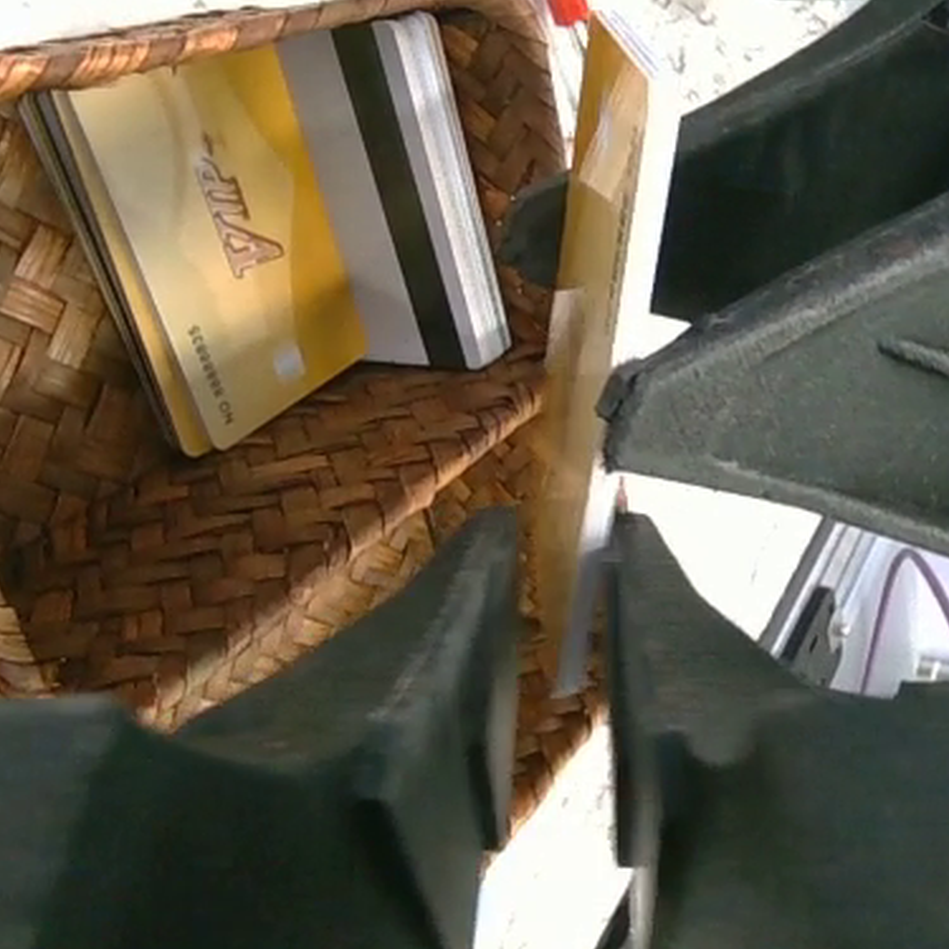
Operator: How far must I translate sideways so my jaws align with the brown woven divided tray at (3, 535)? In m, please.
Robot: left: 0.12 m
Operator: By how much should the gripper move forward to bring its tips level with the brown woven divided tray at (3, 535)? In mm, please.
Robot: 31 mm
